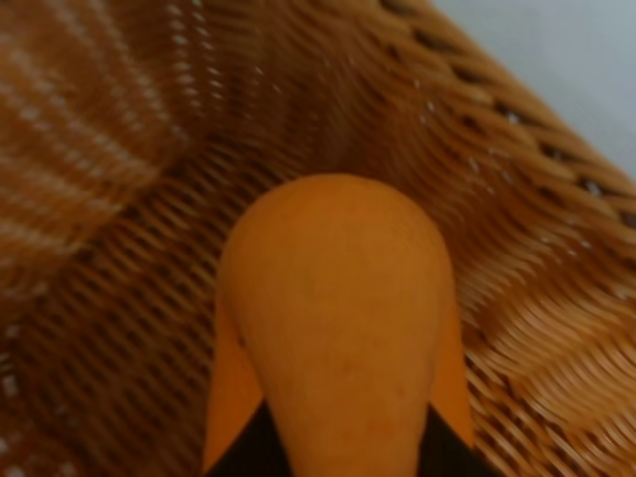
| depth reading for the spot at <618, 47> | 217 mm |
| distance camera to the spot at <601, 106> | 215 mm |
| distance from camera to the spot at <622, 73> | 216 mm |
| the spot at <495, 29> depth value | 217 mm |
